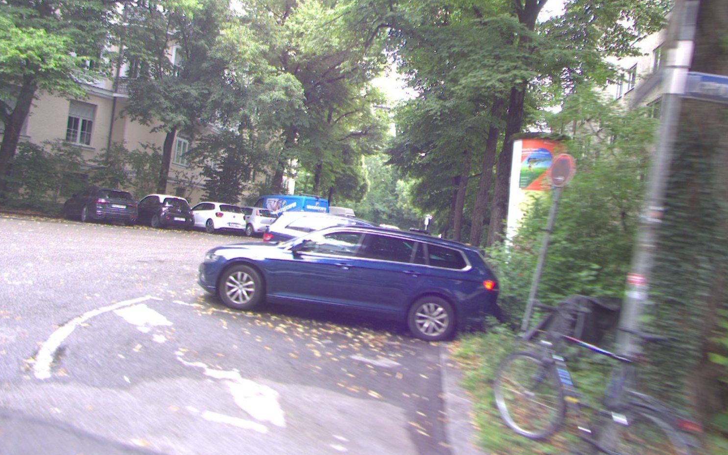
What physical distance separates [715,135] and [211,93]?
839 inches

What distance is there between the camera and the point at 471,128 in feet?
76.4

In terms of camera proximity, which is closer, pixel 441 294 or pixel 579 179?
pixel 579 179

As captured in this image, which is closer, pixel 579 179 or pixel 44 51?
pixel 579 179

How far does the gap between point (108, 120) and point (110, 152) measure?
231 inches

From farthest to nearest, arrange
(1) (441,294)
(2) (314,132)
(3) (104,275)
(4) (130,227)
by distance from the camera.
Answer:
(2) (314,132) > (4) (130,227) > (3) (104,275) > (1) (441,294)

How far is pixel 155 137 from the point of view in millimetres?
28662

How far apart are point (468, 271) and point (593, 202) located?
7.56 ft

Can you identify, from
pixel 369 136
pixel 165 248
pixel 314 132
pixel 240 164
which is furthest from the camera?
pixel 369 136

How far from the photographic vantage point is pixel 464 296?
6796mm

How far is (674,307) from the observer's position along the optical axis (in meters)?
3.65

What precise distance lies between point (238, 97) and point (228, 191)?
717 centimetres

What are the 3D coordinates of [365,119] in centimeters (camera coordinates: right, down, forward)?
(19, -971, 4500)

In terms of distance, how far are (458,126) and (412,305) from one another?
15655 millimetres

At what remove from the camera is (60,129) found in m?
26.5

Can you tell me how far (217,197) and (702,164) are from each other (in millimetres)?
26022

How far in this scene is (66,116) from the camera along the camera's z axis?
87.4ft

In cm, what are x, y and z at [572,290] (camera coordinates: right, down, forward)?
(281, 82, 644)

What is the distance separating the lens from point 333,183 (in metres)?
44.9

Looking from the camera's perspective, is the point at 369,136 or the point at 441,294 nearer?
the point at 441,294

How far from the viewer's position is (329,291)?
6.92 metres

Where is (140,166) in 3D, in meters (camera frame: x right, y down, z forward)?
(-10.81, -2.81, 23.59)

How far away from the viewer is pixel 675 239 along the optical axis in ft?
12.1
